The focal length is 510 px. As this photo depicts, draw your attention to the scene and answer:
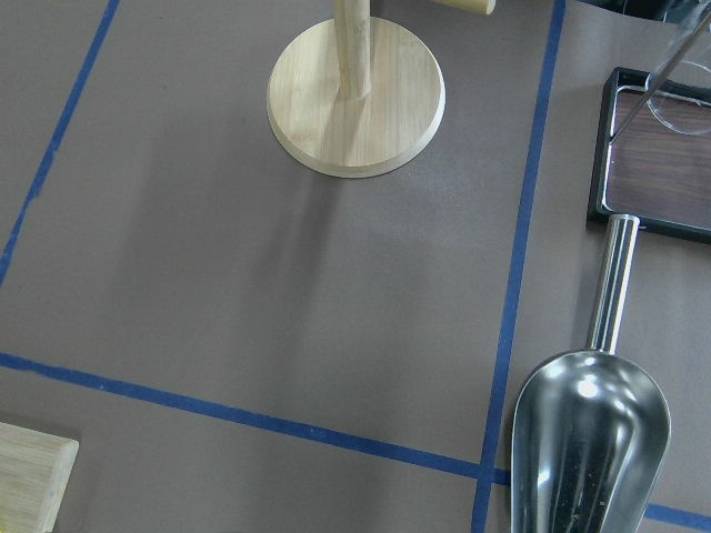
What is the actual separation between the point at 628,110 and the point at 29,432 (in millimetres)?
521

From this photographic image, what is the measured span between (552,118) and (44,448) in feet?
1.517

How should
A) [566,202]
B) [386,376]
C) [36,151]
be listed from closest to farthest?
[386,376] < [566,202] < [36,151]

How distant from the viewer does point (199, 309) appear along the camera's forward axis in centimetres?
39.7

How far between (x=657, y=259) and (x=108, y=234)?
43.3cm

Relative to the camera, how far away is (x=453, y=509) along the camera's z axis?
354mm

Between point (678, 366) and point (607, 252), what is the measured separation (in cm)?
10.9

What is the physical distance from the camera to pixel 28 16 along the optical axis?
475 millimetres

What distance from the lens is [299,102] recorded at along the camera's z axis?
0.429m

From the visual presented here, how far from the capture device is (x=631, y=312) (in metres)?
0.384

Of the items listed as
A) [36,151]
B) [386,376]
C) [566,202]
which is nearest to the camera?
[386,376]

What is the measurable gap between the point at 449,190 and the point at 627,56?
200mm

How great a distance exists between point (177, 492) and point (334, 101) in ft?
1.061

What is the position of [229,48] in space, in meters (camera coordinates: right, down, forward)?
(-0.114, -0.193, 0.458)

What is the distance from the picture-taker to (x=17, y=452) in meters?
0.359

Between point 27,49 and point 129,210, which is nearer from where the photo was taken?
point 129,210

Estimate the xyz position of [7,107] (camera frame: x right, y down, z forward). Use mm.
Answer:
(-308, -139, 450)

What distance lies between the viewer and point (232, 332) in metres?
0.392

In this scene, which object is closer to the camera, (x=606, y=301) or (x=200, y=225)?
(x=606, y=301)

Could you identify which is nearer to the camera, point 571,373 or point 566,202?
point 571,373

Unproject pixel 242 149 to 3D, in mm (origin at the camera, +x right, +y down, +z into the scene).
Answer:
(-96, -97, 431)

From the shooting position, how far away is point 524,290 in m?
0.392

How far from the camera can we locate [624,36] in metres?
0.446
